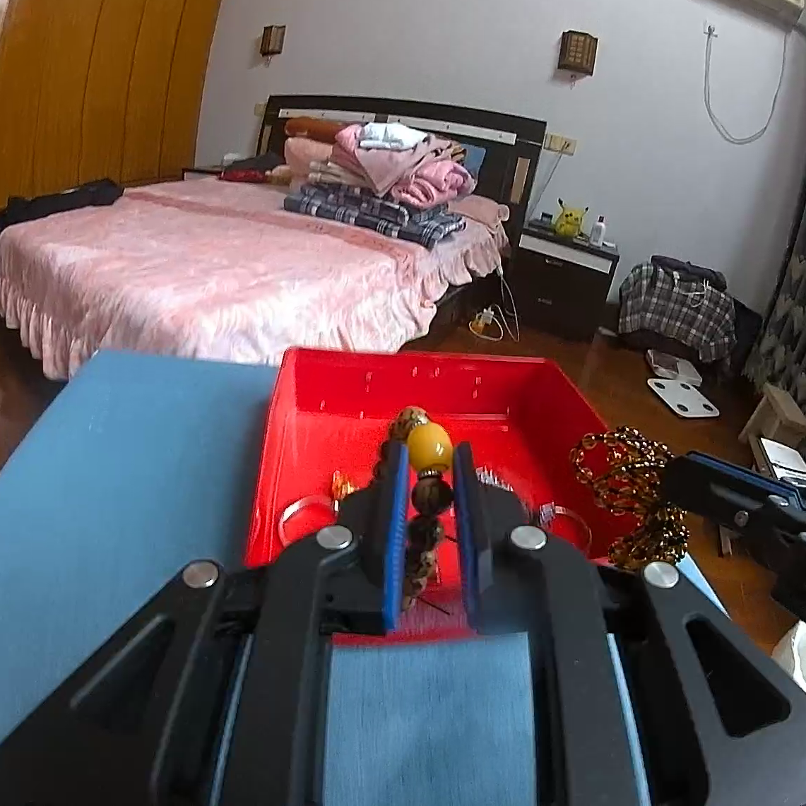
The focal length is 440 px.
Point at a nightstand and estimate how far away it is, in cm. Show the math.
Location: (559, 277)
Edge pixels: (509, 269), (607, 297)
Size in the image = √((607 − 509)² + (297 − 269)²) = 102 px
Actual size ≈ 48.2 cm
Distance = focal length × actual size / size in the image = 440 × 48.2 / 102 = 207.9 cm
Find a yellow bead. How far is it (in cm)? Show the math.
Location: (429, 443)
Edge pixels: (426, 423), (433, 472)
Size in the image = √((433 − 426)² + (472 − 423)²) = 49 px
Actual size ≈ 1.4 cm
Distance = focal length × actual size / size in the image = 440 × 1.4 / 49 = 12.6 cm
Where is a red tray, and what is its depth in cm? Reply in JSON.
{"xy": [519, 412], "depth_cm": 41.4}
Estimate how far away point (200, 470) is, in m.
0.286
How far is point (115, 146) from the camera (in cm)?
225.1
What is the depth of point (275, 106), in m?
2.564
